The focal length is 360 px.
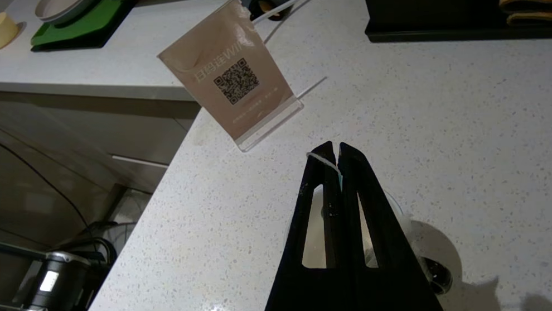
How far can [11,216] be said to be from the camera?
1.392 meters

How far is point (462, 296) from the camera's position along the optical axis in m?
0.281

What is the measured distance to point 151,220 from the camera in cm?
48.0

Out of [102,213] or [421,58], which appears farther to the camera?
[102,213]

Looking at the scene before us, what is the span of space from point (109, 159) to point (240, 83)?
3.616 ft

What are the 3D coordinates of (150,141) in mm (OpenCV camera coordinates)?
(-331, -36, 1004)

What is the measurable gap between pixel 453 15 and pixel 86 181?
5.272 ft

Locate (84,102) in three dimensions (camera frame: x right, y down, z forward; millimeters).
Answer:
(-470, -129, 944)

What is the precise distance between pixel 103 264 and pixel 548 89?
134.2cm

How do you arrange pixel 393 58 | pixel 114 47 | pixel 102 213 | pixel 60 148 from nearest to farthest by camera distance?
pixel 393 58 → pixel 114 47 → pixel 60 148 → pixel 102 213

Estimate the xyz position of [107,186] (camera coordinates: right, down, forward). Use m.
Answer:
(-0.755, 0.144, 1.696)

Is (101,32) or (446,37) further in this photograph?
(101,32)

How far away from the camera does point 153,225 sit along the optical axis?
1.554ft

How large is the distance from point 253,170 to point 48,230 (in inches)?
55.75

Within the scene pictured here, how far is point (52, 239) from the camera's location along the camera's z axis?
1.537m

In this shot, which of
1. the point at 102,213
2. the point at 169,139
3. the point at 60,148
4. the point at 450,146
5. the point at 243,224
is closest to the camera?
the point at 450,146

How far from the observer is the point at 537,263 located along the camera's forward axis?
0.882 ft

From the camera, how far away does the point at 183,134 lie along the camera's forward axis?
865mm

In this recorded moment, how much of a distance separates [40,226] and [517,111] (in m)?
1.661

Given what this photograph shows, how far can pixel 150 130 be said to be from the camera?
36.73 inches

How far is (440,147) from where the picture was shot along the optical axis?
360 mm

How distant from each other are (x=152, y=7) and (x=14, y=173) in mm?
954

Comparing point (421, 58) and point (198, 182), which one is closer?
point (421, 58)
